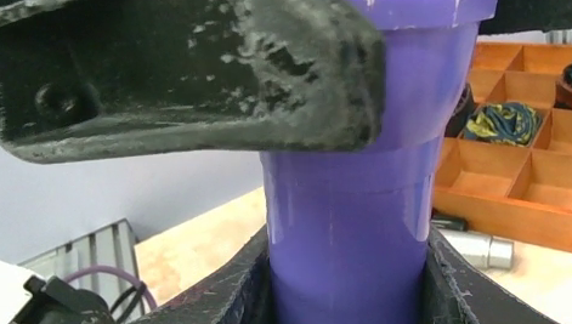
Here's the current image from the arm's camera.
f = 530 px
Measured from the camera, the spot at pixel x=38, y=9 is 83 mm away.
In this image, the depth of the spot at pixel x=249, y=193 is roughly 705 mm.
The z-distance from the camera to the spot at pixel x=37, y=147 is 92 mm.
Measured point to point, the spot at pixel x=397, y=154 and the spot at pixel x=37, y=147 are 59 mm apart.
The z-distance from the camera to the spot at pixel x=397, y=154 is 89 mm.
